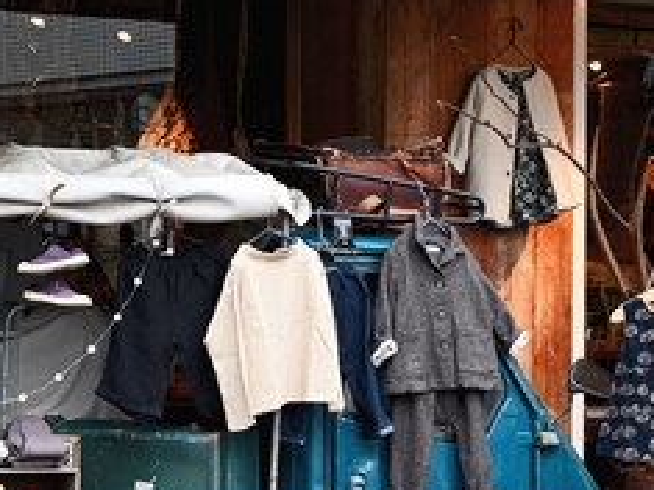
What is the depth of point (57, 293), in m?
8.21
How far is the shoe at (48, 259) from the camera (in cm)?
814.8
